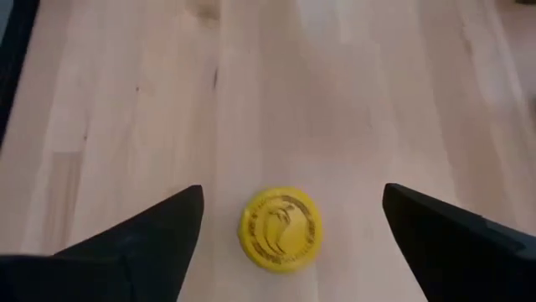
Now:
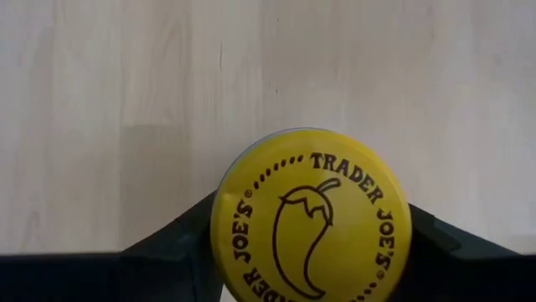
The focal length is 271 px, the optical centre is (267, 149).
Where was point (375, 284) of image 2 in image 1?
[307, 251]
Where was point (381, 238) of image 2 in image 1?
[309, 231]
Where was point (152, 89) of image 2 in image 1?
[193, 164]
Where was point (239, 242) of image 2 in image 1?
[252, 229]
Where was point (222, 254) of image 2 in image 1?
[244, 234]
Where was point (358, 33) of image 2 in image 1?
[322, 127]
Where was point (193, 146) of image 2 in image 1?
[218, 200]
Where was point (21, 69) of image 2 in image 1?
[112, 152]
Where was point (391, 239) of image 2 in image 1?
[314, 232]
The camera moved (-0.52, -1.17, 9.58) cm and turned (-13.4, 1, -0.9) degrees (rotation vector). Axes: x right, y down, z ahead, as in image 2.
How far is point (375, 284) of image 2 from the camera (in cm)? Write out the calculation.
In image 1: (307, 251)
Lens distortion: small
Corrected for the turn = (307, 251) rotated by (13.4, -1, 0.9) degrees = (299, 184)
Parallax in y = 184 - 284 = -100 px
Pixels from centre = 184 - 149 = 35 px
Depth = (focal length · move down - pixels from centre · move ahead) / parallax = (271 · (-1.17) - 35 · 9.58) / (-100) = (-317.07 - 335.3) / (-100) = -652.37 / (-100) = 6.5 cm
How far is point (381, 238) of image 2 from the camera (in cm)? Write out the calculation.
In image 1: (309, 231)
Lens distortion: small
Corrected for the turn = (309, 231) rotated by (13.4, -1, 0.9) degrees = (302, 166)
Parallax in x = 302 - 381 = -79 px
Pixels from centre = 302 - 267 = 35 px
Depth = (focal length · move right - pixels from centre · move ahead) / parallax = (271 · (-0.52) - 35 · 9.58) / (-79) = (-140.92 - 335.3) / (-79) = -476.22 / (-79) = 6.0 cm
